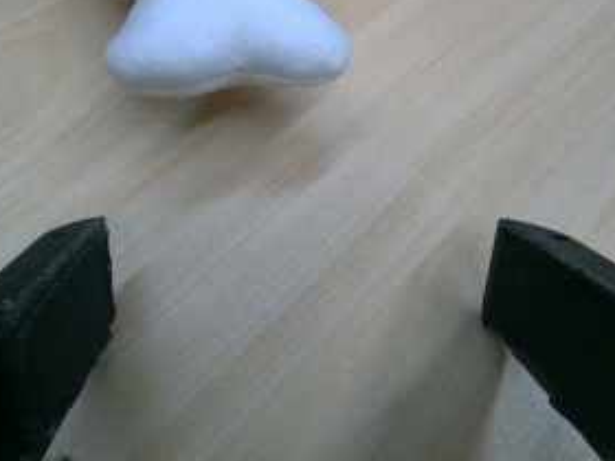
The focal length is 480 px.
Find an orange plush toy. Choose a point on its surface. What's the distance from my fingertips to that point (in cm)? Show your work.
Where the fingertips would meet: pixel (297, 247), depth ≈ 11.4 cm
Orange plush toy: pixel (222, 29), depth ≈ 9.9 cm
Forward = object depth - fingertip depth = 9.9 - 11.4 = -1.5 cm
Right of the fingertips ≈ -1.7 cm
Down from the fingertips ≈ -4.6 cm
Distance = sqrt(forward^2 + right^2 + down^2) = sqrt((-1.5)^2 + (-1.7)^2 + (-4.6)^2) = 5.1 cm
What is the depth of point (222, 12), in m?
0.100
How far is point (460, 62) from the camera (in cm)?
14.0
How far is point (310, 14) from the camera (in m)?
0.106
